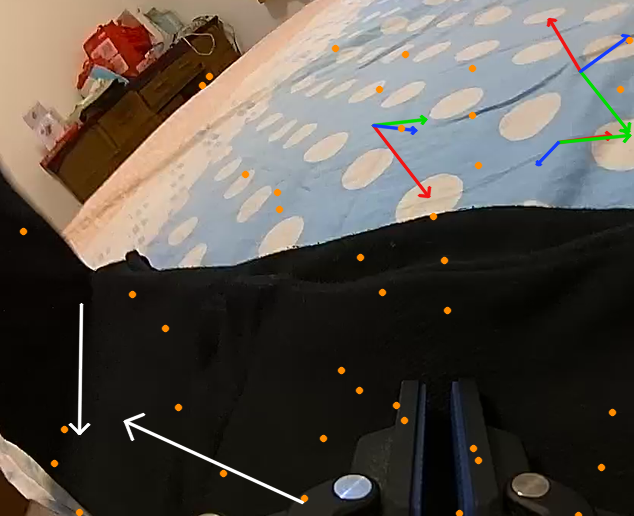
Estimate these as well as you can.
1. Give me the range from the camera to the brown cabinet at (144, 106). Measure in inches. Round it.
Estimated at 81 inches.
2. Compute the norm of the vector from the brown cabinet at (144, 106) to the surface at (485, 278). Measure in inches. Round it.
89 inches or so.
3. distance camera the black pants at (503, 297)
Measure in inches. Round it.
Its depth is about 4 inches.
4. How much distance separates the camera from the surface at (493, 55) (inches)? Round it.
10 inches or so.
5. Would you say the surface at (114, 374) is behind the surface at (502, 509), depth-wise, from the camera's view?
Yes
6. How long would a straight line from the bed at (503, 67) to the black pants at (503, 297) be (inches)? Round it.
roughly 7 inches
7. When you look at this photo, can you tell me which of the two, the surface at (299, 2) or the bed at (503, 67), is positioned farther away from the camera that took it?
Probably the surface at (299, 2).
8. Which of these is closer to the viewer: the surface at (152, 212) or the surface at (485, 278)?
I'd say the surface at (485, 278).
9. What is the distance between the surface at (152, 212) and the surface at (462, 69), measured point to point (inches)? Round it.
Close to 13 inches.
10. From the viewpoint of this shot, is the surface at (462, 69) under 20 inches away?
Yes
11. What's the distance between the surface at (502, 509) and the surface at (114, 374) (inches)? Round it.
8 inches or so.
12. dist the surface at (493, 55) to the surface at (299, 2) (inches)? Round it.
Best guess: 96 inches.
